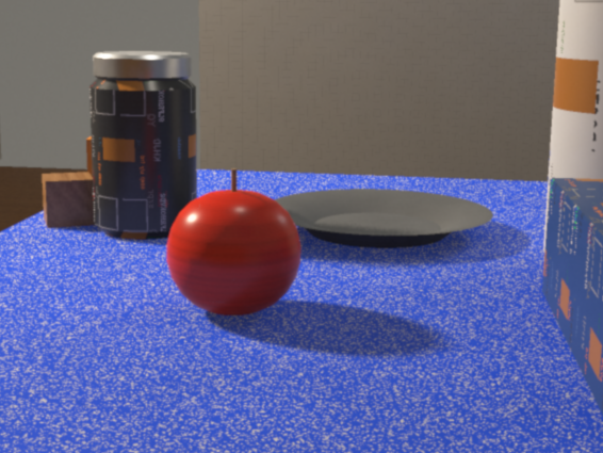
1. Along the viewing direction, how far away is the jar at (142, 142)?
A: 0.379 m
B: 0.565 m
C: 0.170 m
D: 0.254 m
B
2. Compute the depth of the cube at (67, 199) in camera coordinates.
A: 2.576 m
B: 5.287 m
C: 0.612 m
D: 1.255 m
C
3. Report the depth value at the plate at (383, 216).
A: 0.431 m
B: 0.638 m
B
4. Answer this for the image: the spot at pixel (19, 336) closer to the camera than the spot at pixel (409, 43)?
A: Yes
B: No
A
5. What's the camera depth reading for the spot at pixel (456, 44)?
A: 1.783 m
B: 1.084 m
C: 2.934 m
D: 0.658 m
B
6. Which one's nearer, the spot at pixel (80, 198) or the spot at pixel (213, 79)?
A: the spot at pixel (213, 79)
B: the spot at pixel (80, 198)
B
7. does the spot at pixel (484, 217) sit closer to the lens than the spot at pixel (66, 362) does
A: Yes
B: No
B
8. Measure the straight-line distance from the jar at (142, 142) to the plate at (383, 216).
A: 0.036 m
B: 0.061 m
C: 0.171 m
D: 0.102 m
C
